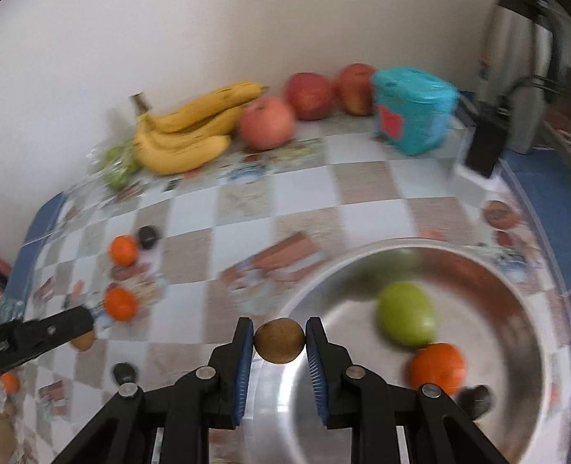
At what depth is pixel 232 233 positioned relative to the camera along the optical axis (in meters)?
0.257

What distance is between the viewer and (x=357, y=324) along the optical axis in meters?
0.180

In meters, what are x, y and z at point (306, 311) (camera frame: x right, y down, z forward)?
(0.015, 0.057, 0.176)

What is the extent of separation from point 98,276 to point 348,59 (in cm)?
50.2

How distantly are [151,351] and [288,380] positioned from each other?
14.0 cm

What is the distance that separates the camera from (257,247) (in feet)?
0.792

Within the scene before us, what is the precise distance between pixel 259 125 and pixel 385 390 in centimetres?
29.3

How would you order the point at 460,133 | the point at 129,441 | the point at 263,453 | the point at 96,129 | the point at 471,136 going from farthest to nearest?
1. the point at 96,129
2. the point at 460,133
3. the point at 471,136
4. the point at 263,453
5. the point at 129,441

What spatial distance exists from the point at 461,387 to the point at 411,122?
254 mm

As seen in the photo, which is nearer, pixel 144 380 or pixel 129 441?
pixel 129 441

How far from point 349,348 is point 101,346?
27.0 cm

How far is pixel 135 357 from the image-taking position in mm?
201

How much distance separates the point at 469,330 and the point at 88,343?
0.281 m

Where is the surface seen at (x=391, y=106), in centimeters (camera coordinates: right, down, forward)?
(11.7, -14.2, 24.2)

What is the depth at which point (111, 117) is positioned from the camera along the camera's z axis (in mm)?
388

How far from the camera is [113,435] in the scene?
0.043 meters

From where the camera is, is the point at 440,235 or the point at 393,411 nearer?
the point at 393,411

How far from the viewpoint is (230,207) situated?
0.912 ft

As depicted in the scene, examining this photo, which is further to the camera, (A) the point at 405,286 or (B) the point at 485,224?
(B) the point at 485,224

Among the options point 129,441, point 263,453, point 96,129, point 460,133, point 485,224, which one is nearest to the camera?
point 129,441

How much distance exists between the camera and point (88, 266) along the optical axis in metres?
0.292

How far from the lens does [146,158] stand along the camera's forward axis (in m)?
0.335

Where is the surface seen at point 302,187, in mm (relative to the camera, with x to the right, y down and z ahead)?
(19, -48, 271)
